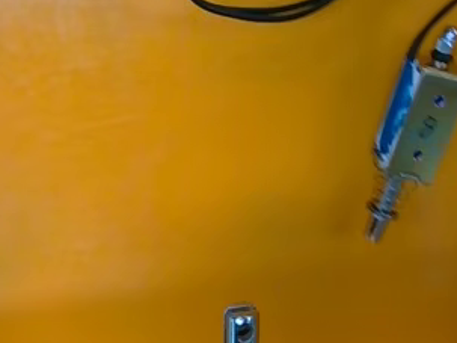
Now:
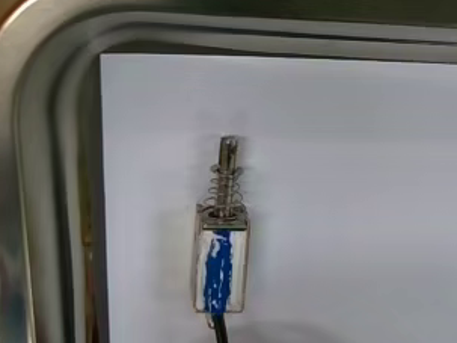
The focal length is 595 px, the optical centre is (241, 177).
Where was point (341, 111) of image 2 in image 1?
out of view
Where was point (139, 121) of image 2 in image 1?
out of view
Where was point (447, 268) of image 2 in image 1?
out of view
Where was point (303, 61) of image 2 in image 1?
out of view
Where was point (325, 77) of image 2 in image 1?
out of view
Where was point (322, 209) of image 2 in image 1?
out of view
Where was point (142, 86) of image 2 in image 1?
out of view
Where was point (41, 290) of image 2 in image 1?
out of view
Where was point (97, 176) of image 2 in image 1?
out of view
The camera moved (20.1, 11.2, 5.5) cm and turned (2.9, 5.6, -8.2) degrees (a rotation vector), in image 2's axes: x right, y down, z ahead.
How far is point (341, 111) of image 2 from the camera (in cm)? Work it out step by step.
In image 1: out of view, so can't triangulate
Depth by eye ≈ 17.4 cm
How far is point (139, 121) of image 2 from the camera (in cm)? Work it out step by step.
In image 1: out of view, so can't triangulate
Depth by eye ≈ 16.8 cm
